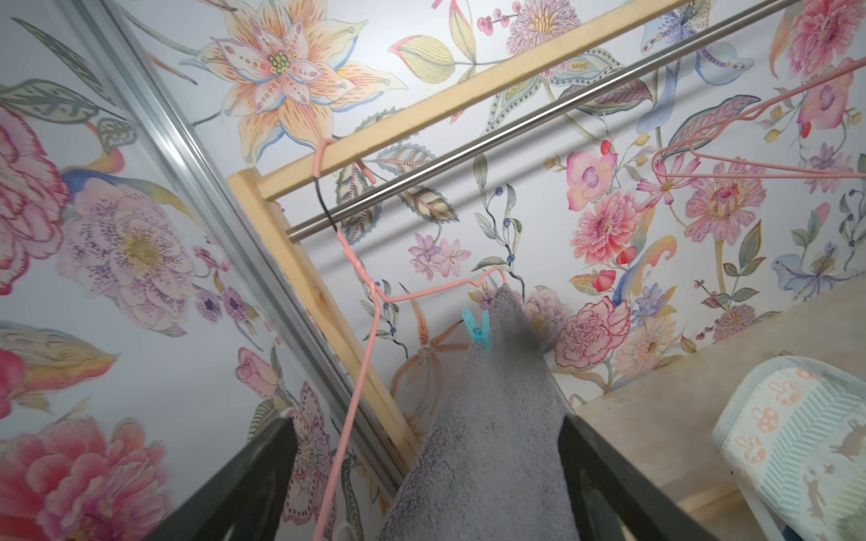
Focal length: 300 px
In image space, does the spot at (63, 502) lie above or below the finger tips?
The spot at (63, 502) appears below the finger tips in the image.
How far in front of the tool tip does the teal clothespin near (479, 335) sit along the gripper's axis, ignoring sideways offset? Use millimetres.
190 mm along the approach axis.
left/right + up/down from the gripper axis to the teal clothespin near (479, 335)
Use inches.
Move 2.1 in to the right and 4.6 in down.
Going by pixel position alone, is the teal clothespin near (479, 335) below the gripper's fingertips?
No.
